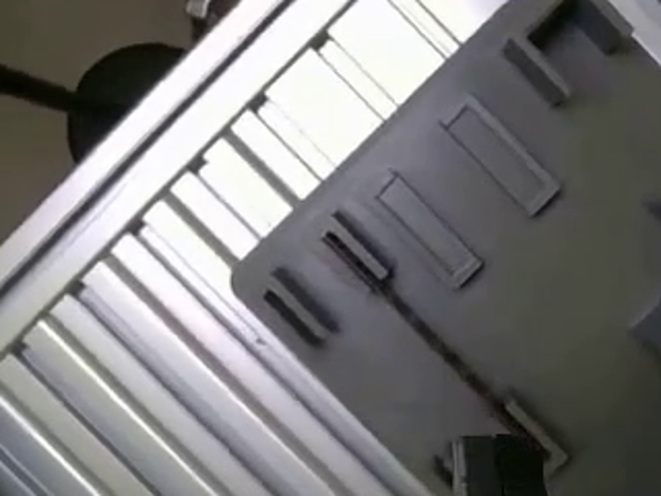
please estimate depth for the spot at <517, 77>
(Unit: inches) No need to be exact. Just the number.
14
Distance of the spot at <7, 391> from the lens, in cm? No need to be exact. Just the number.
40
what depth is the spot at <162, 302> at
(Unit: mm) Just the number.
385
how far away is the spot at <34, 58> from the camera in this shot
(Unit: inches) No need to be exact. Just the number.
47
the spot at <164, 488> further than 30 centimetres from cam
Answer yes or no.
Yes.
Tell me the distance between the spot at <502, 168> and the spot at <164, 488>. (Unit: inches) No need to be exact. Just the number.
8
